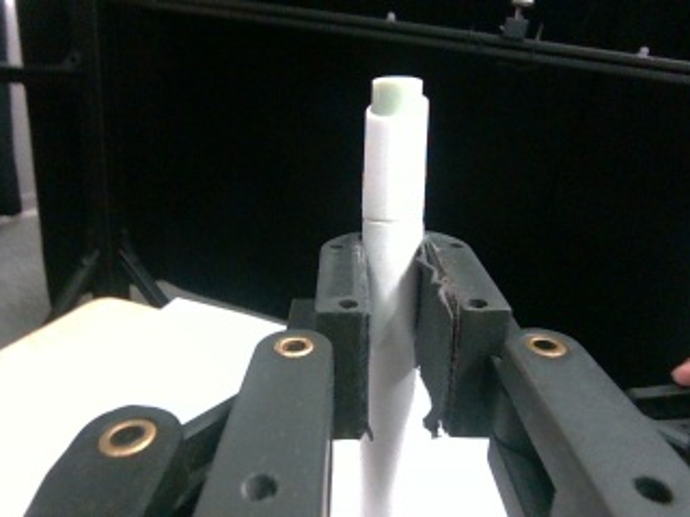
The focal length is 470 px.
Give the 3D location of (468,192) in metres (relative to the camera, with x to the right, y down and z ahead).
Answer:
(0.283, -0.150, 1.067)

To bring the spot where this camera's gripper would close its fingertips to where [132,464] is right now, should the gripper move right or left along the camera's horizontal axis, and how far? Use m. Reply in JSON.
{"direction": "left", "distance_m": 0.034}

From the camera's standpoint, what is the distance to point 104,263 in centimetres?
135.6

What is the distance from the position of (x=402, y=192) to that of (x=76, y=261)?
4.892ft

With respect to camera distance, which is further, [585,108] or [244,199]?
[244,199]

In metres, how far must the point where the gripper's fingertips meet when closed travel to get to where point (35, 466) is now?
0.306

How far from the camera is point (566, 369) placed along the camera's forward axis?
0.066 metres

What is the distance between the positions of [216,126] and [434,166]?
57.3cm

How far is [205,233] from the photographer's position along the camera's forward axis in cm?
133.5

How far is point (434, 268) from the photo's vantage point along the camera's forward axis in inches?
3.66

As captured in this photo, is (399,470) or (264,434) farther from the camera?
(399,470)

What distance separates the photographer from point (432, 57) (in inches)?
39.62

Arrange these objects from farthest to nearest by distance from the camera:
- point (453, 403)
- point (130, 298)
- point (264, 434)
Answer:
1. point (130, 298)
2. point (453, 403)
3. point (264, 434)

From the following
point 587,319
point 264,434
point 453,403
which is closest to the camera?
point 264,434

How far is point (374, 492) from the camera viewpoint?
11.9 centimetres

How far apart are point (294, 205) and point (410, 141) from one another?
114.2 centimetres

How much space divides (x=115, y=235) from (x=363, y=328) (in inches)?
56.31

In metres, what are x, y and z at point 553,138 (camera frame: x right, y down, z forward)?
(0.439, -0.253, 0.982)

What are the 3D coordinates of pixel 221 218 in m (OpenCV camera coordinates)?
(-0.345, -0.111, 1.304)

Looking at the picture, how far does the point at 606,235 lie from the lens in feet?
3.299

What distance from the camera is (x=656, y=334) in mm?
1036

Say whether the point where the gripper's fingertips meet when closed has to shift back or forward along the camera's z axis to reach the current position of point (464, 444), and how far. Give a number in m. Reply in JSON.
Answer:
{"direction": "forward", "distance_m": 0.252}

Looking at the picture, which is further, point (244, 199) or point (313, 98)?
point (244, 199)

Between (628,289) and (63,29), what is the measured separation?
1472mm

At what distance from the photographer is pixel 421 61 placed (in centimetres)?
101.6

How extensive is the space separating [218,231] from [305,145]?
36.4cm

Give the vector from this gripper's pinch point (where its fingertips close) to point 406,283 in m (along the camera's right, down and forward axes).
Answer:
(0.003, -0.002, -0.013)
